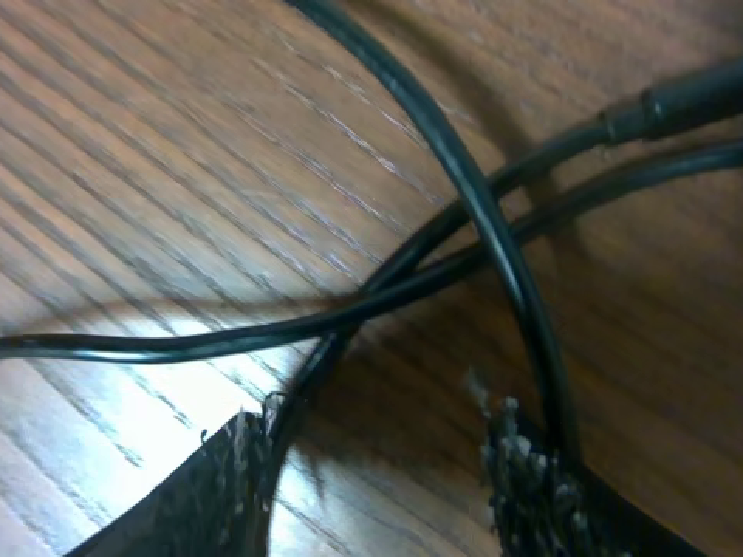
Query: Which way is the black USB plug, left or right of the gripper jaws?
Result: Right.
Query: Along the approach axis, how far is the black USB plug ahead of the jaws (cm)?
Result: Roughly 1.7 centimeters.
